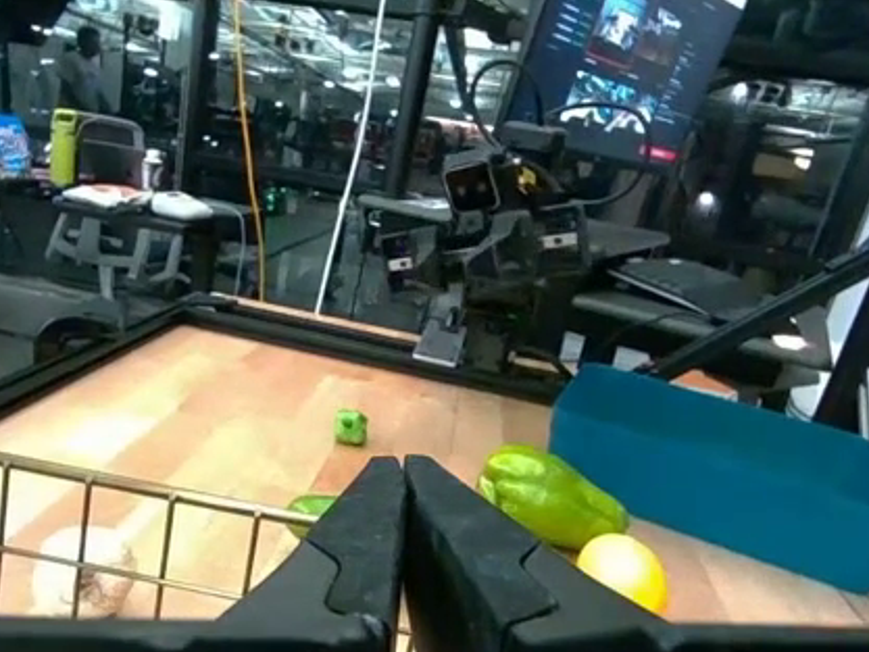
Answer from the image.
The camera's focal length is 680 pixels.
Would lifting the yellow lemon at (617, 559) straight up in the picture leave it on the right side of the image?
[A] no [B] yes
B
From the camera's perspective, should a hand pushing the green pepper at (530, 484) sideways away from the gripper start on its left or right side?
[A] left [B] right
A
